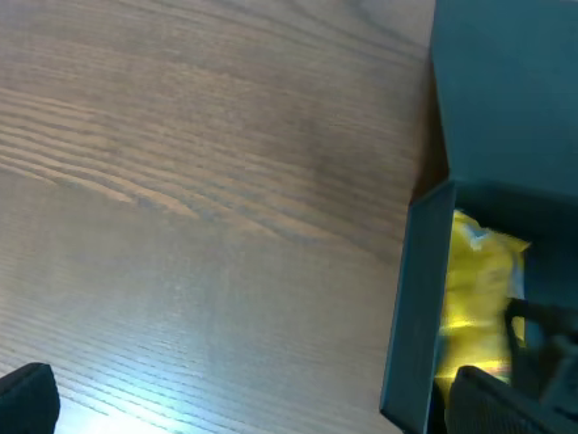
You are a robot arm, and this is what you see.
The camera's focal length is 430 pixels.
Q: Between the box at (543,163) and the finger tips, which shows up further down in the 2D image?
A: The finger tips.
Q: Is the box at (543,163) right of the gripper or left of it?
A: Right.
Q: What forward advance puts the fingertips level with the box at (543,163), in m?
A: 0.242 m.
